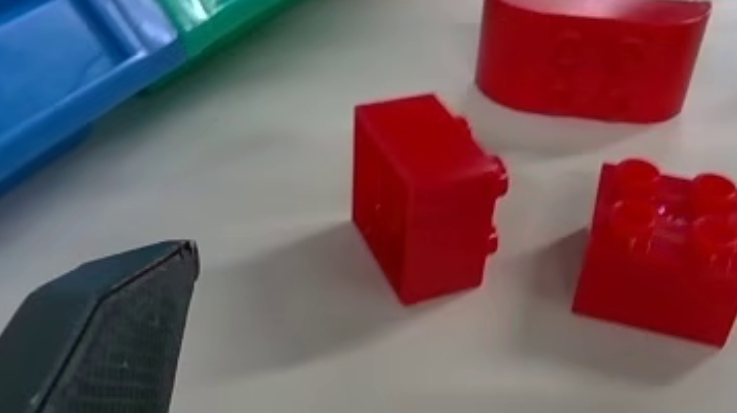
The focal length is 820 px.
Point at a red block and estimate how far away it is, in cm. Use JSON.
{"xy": [428, 188], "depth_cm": 15.6}
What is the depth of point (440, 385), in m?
0.155
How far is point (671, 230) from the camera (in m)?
0.164
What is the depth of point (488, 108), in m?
0.236
